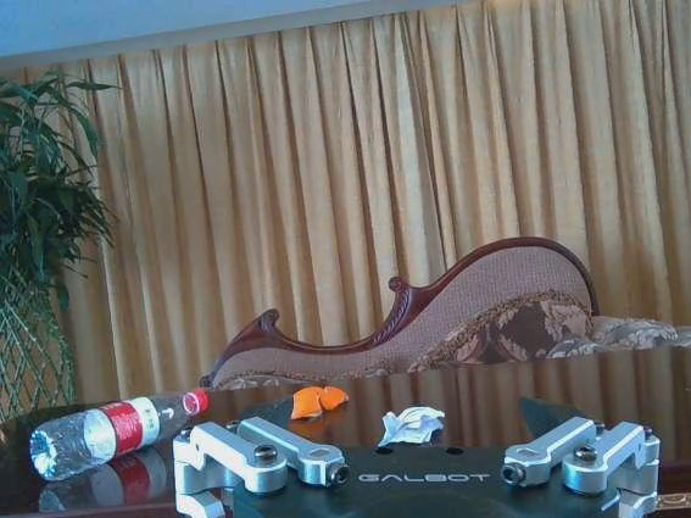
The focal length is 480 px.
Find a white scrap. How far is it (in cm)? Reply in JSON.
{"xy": [410, 425], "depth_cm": 50.6}
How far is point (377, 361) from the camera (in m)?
1.951
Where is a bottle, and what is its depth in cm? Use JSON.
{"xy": [112, 430], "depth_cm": 53.4}
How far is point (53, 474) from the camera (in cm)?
49.5
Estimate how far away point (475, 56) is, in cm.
251.4
